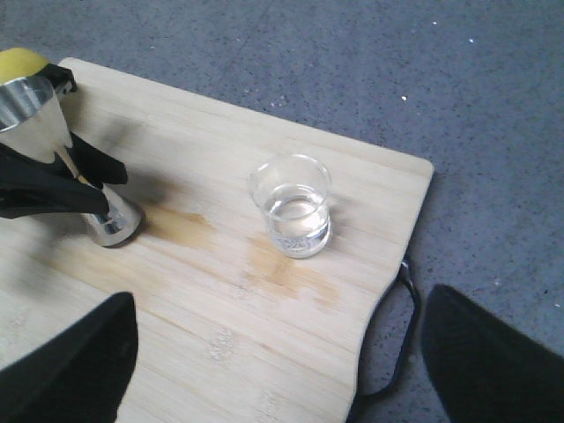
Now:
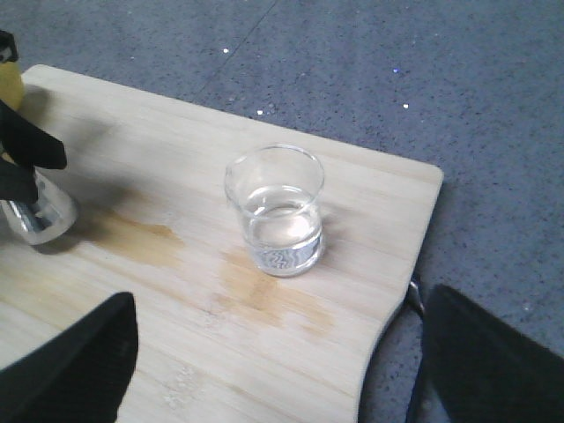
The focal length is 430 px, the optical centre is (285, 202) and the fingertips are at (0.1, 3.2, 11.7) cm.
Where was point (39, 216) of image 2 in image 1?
[110, 223]
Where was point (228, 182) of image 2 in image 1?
[252, 186]
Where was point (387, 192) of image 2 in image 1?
[385, 184]
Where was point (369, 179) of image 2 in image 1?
[370, 172]
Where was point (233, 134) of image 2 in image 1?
[250, 129]
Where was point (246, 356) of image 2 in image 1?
[271, 321]
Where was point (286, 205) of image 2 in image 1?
[300, 199]
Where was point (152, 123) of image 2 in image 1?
[179, 118]
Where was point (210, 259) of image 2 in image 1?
[238, 243]
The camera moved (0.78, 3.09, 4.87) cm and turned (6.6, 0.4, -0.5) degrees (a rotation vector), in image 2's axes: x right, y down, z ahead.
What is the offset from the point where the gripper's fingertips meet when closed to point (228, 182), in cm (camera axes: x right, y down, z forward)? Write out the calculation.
Match in image 1: (252, 186)
Lens distortion: small
Corrected for the turn = (252, 186) rotated by (-6.6, -0.4, 0.5) degrees = (249, 235)
Parallax in y = 235 − 182 = 53 px
Pixels from centre = 235 − 202 = 33 px
Depth = (focal length × move down − pixels from centre × move ahead) ÷ parallax = (430 × 3.09 − 33 × 4.87) ÷ 53 = (1328.7 − 160.71) ÷ 53 = 1167.99 ÷ 53 = 22.0 cm
Right of the camera = (x − centre x) × depth ÷ focal length = (228 − 285) × 22.0 ÷ 430 = -2.9 cm
Down from the camera = (y − centre y) × depth ÷ focal length = (182 − 202) × 22.0 ÷ 430 = -1.0 cm
Offset = (right, down, depth) − fingertips = (-2.9, -1.0, 22.0) − (0.1, 3.2, 11.7) = (-3.0, -4.2, 10.3) cm
Would the fingertips close on that exact spot? no
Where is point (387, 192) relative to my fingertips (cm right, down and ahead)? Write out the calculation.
Match in image 1: (385, 184)
Lens distortion: small
Corrected for the turn = (385, 184) rotated by (-6.6, -0.4, 0.5) degrees = (382, 234)
Parallax in y = 234 − 192 = 42 px
Pixels from centre = 234 − 202 = 32 px
Depth = (focal length × move down − pixels from centre × move ahead) ÷ parallax = (430 × 3.09 − 32 × 4.87) ÷ 42 = (1328.7 − 155.84) ÷ 42 = 1172.86 ÷ 42 = 27.9 cm
Right of the camera = (x − centre x) × depth ÷ focal length = (387 − 285) × 27.9 ÷ 430 = 6.6 cm
Down from the camera = (y − centre y) × depth ÷ focal length = (192 − 202) × 27.9 ÷ 430 = -0.6 cm
Offset = (right, down, depth) − fingertips = (6.6, -0.6, 27.9) − (0.1, 3.2, 11.7) = (6.5, -3.8, 16.2) cm
Would the fingertips close on that exact spot? no
